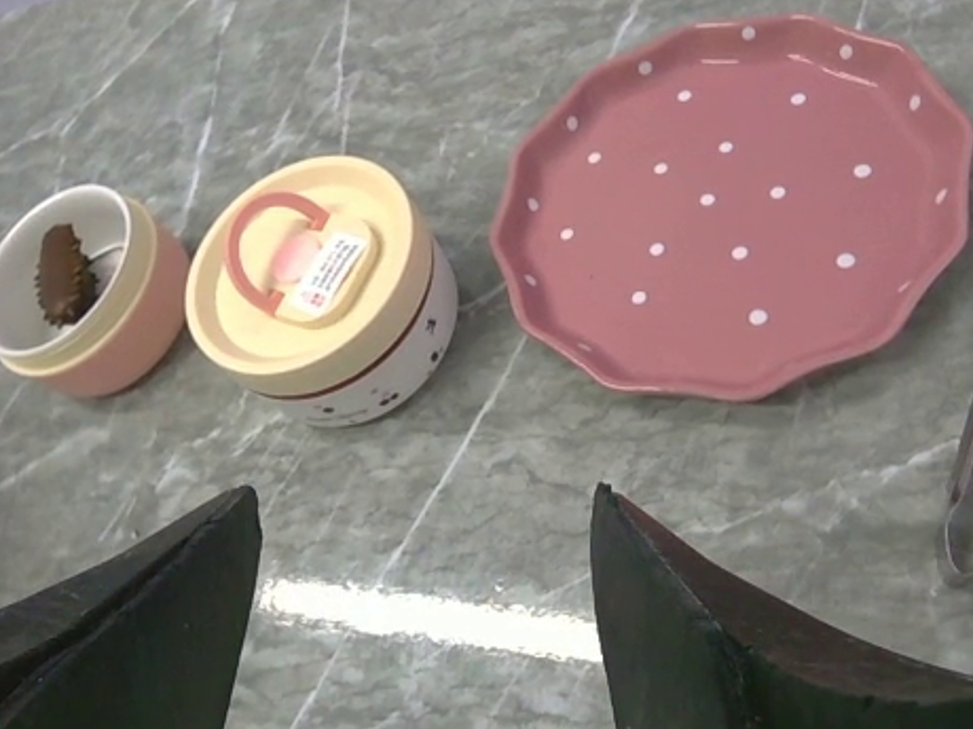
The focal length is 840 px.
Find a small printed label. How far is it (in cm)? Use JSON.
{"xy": [322, 282], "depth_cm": 35.9}
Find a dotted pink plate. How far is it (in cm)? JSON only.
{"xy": [737, 208], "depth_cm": 36.2}
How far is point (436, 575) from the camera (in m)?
0.355
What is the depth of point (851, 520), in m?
0.302
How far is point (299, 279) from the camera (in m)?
0.364
